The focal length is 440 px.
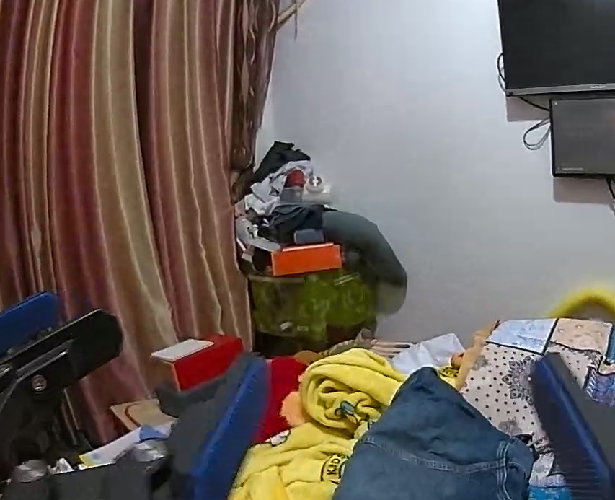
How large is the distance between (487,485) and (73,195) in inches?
67.32

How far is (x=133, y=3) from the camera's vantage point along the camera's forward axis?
1.696 m

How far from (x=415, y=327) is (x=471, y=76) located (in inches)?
45.64

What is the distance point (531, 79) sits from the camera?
1.395 metres

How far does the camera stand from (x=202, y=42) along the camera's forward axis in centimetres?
198.9

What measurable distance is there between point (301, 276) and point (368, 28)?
3.952 ft

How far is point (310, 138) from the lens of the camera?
228.2cm

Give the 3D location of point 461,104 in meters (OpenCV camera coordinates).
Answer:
(0.616, -0.601, 1.681)

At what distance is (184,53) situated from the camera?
6.296ft

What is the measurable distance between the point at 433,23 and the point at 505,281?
1156mm

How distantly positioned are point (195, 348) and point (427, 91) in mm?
1378

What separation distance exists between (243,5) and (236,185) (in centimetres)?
96.9

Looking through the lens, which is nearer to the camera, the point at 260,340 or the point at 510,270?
the point at 510,270

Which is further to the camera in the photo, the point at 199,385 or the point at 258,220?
the point at 258,220

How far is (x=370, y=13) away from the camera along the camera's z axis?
1908 millimetres

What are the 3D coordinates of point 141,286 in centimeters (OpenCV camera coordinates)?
(-71.2, 15.0, 180.4)

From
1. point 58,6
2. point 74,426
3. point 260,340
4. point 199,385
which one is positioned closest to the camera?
point 199,385

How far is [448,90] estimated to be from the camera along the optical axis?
170.9cm

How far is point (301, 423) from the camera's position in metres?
0.778

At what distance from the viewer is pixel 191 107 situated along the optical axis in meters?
1.962

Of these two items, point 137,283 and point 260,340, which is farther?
point 260,340

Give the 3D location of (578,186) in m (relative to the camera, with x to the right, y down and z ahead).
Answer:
(0.986, -0.239, 1.407)

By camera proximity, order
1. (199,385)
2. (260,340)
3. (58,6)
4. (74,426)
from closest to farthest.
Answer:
(199,385) < (58,6) < (74,426) < (260,340)
